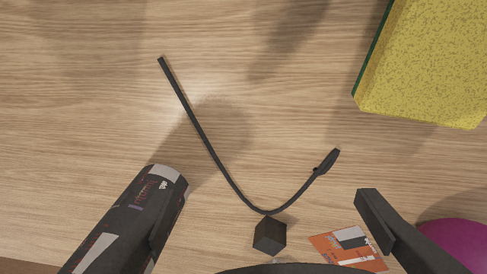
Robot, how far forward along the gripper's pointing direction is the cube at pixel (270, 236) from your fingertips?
roughly 5.6 cm
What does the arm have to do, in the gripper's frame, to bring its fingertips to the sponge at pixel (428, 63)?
8.1 cm right, 6.5 cm up and 2.5 cm forward
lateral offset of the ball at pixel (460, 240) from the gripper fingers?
14.0 cm right
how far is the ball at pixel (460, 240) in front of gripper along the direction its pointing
roughly 1.5 cm
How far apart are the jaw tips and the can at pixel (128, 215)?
roughly 10.8 cm
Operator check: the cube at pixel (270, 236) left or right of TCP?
right
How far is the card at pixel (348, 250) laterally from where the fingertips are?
10.0 cm right
